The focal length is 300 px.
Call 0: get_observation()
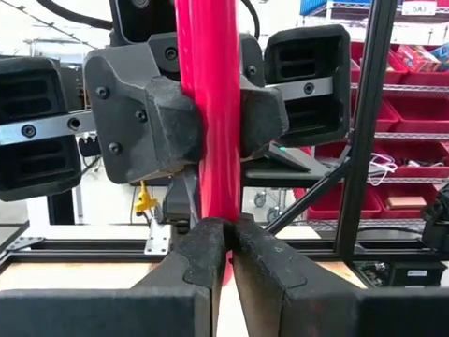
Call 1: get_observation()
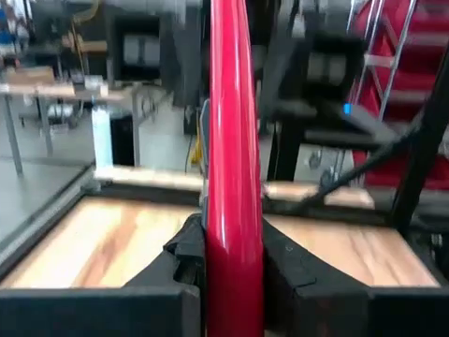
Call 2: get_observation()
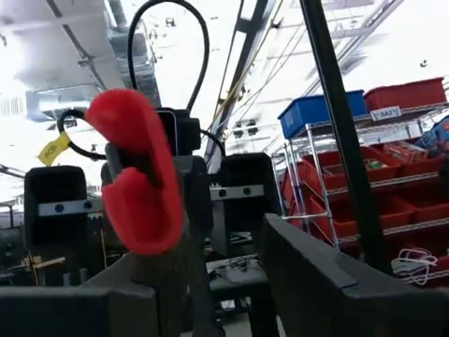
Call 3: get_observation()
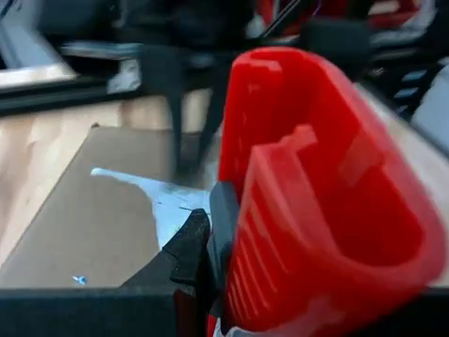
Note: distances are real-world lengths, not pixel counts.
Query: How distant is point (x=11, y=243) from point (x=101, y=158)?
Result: about 15.5 centimeters
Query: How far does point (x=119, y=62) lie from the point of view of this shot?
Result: about 20.6 centimeters
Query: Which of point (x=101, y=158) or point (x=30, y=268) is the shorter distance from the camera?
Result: point (x=30, y=268)
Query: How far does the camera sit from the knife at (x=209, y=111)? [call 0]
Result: about 8.8 centimeters
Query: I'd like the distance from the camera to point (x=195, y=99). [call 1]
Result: about 19.8 centimeters
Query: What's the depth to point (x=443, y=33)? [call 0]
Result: about 240.1 centimeters
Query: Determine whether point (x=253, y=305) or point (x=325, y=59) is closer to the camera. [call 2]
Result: point (x=325, y=59)
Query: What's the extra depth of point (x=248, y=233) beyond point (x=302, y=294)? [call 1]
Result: about 2.1 centimeters
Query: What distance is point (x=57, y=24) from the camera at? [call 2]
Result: about 267.7 centimeters
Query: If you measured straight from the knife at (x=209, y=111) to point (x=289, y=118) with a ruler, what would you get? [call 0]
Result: about 10.0 centimeters
